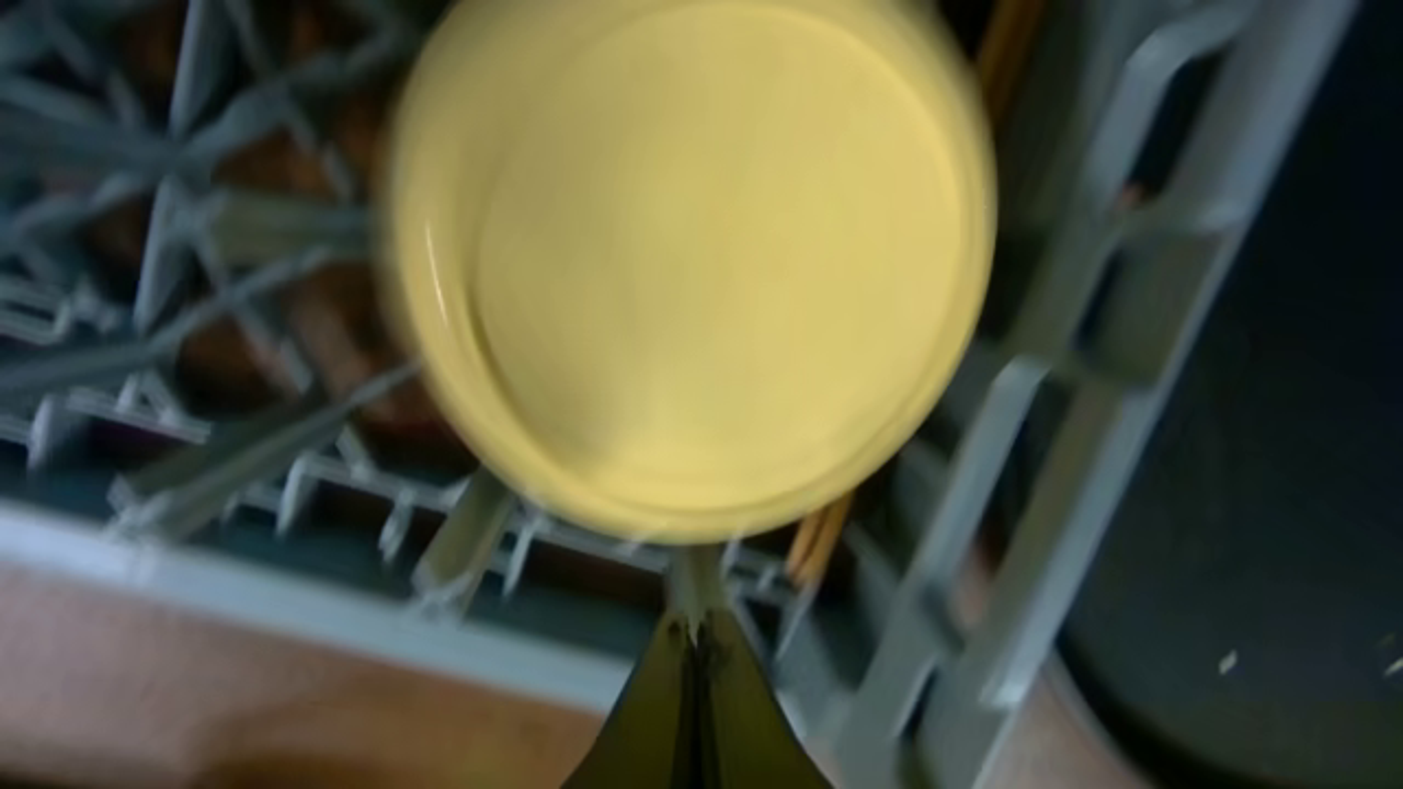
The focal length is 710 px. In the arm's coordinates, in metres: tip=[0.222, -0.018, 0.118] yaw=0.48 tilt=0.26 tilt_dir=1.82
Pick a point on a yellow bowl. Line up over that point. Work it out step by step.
Yellow bowl: at (693, 172)
Where the gripper would land: (686, 547)
Gap right in the picture: about 0.000 m
Gap up in the picture: about 0.064 m
Picture right, in the arm's axes = (cos(yaw), sin(yaw)) = (cos(0.48), sin(0.48)) = (0.887, 0.462)
Picture up, in the arm's axes = (-sin(yaw), cos(yaw)) = (-0.462, 0.887)
Move = gap right * picture right + gap up * picture up = 0.000 * (0.887, 0.462) + 0.064 * (-0.462, 0.887) = (-0.030, 0.057) m
New position = tip + move = (0.222, -0.018) + (-0.030, 0.057) = (0.192, 0.039) m
Distance to move = sqrt((-0.030)^2 + 0.057^2) = 0.064 m
Already lined up (within 0.02 m)? 0.064 >= 0.02, so no
